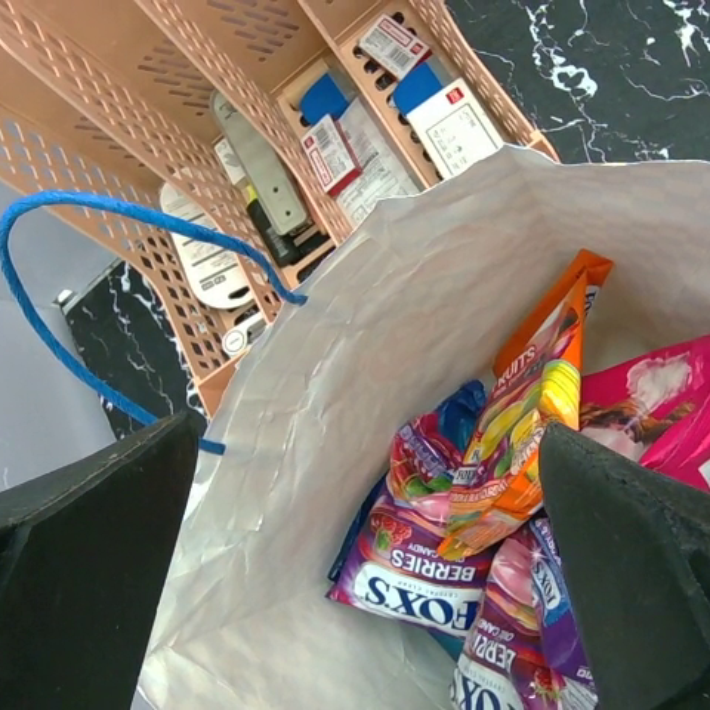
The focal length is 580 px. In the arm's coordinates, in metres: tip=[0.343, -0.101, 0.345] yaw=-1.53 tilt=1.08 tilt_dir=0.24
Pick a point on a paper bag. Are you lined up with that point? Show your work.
Paper bag: pixel (397, 281)
Going straight down, the gripper lands at: (487, 446)
Offset right in the image ≈ -0.029 m
Offset up in the image ≈ 0.077 m
Image right, in the arm's axes = (cos(yaw), sin(yaw)) = (cos(-1.53), sin(-1.53)) = (0.041, -0.999)
Image up, in the arm's axes = (-sin(yaw), cos(yaw)) = (0.999, 0.041)
Move = offset right × image right + offset up × image up = -0.029 × (0.041, -0.999) + 0.077 × (0.999, 0.041) = (0.076, 0.032) m
New position = tip + move = (0.343, -0.101) + (0.076, 0.032) = (0.419, -0.069) m
Distance to move = √(0.076² + 0.032²) = 0.082 m
Lined up (within 0.02 m)? 0.082 ≥ 0.02, so no
